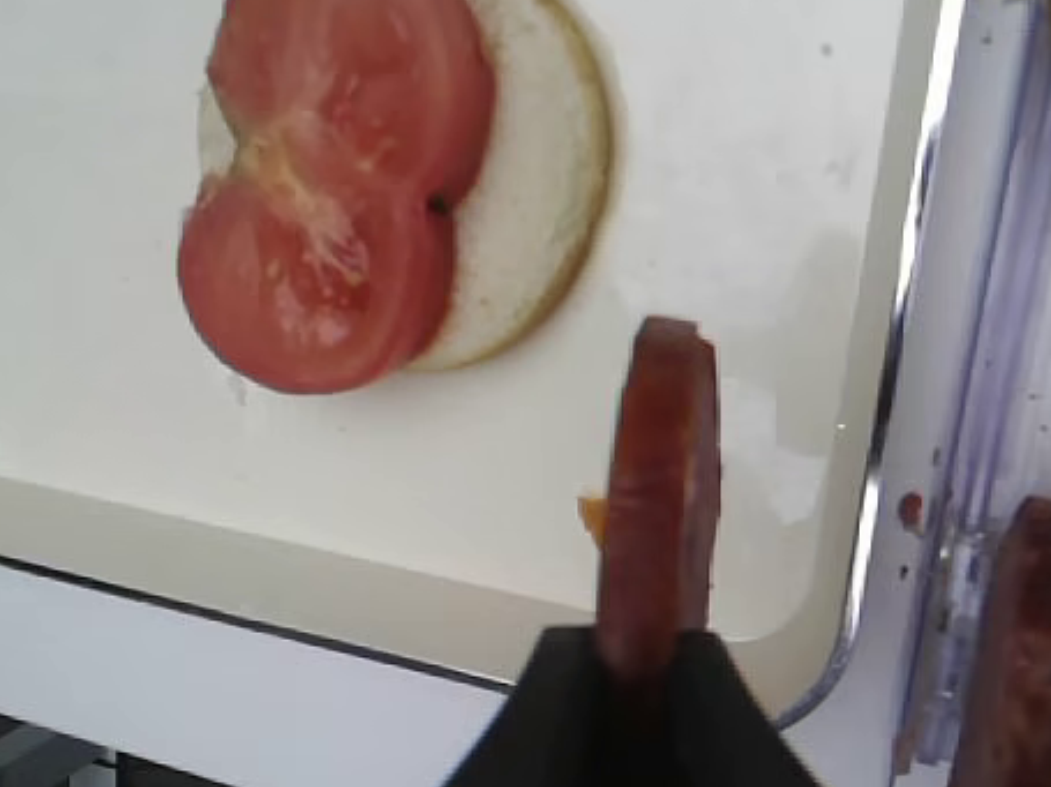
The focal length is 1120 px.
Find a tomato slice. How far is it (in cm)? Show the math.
Position in the image: (317, 298)
Opposite edges: (179, 278), (449, 298)
Span in the image = sqrt((449 - 179)**2 + (298 - 278)**2) = 271 px
Real span ~ 5.6 cm
Distance from the camera = focal length * real span / span in the image = 1120 * 5.6 / 271 = 23.1 cm
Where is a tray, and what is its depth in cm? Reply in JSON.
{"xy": [393, 518], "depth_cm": 25.4}
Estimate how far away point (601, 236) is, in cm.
22.6
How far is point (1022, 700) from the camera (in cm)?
16.2
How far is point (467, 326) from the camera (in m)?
0.224
